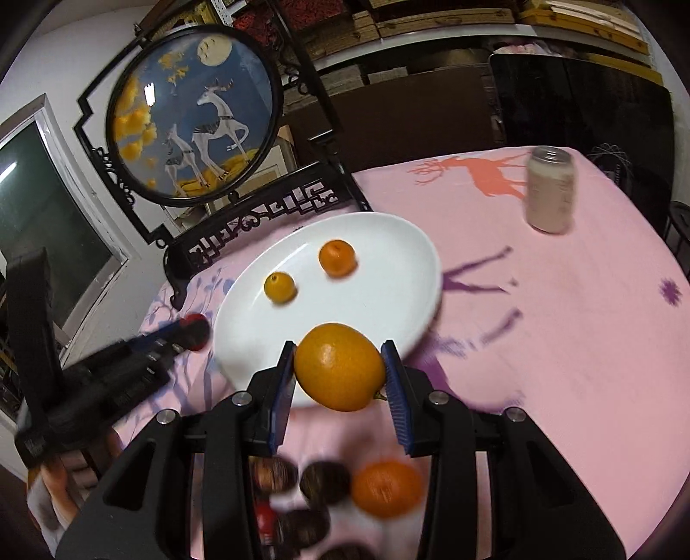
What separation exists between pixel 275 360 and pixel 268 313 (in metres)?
0.070

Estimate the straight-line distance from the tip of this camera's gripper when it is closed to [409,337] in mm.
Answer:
74

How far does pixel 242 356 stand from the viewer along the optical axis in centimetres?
26.4

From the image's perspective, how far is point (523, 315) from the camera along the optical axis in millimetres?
189

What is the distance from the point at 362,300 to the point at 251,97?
0.326 metres

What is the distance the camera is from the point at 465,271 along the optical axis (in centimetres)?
24.9

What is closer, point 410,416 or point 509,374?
point 410,416

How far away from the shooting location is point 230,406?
70 millimetres

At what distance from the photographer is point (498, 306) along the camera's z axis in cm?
20.6

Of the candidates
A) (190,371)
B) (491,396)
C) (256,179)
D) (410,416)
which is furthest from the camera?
(256,179)

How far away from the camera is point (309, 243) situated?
36.2 cm

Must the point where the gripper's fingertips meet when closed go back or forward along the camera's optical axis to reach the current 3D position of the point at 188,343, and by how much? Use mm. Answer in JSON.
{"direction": "forward", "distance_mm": 30}

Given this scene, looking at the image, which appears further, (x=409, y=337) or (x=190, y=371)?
(x=190, y=371)

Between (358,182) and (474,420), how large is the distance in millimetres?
479

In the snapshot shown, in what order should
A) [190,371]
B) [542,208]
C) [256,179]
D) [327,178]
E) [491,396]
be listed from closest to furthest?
[491,396] < [542,208] < [190,371] < [327,178] < [256,179]

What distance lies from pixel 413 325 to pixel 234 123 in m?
0.365

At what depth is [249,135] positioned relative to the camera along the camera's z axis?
33.8cm

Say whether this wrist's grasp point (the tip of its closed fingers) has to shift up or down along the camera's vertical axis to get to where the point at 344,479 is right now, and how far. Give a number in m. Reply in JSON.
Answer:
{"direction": "down", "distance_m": 0.098}

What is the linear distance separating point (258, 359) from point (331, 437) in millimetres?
119

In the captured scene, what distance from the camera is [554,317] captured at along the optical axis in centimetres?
17.3

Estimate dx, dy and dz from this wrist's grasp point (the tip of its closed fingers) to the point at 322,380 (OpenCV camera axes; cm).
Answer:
(-0.9, 0.2, -3.0)

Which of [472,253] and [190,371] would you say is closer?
[472,253]

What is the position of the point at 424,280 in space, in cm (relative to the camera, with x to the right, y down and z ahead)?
(7.7, -0.1, 24.0)

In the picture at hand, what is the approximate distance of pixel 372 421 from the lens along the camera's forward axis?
183mm

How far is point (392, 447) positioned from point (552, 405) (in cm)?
12.4

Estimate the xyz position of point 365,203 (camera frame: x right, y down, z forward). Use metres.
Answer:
(0.036, -0.114, 0.375)

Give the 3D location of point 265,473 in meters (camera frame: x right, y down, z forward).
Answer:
(-0.058, 0.146, 0.157)
